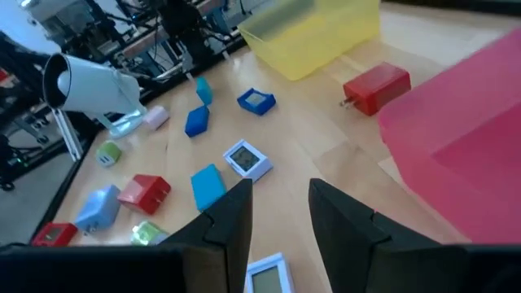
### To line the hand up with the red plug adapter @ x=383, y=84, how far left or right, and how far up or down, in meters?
right by 0.122 m / up by 0.018 m

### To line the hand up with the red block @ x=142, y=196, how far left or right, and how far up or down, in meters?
left by 0.158 m / down by 0.119 m

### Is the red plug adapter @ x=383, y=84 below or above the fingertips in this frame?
above

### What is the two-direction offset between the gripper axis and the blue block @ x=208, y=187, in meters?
left by 0.069 m / down by 0.094 m

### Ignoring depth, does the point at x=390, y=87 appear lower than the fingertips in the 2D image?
no

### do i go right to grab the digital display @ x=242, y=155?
no

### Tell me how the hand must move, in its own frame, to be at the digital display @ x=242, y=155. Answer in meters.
left by 0.031 m / down by 0.067 m / forward by 0.199 m

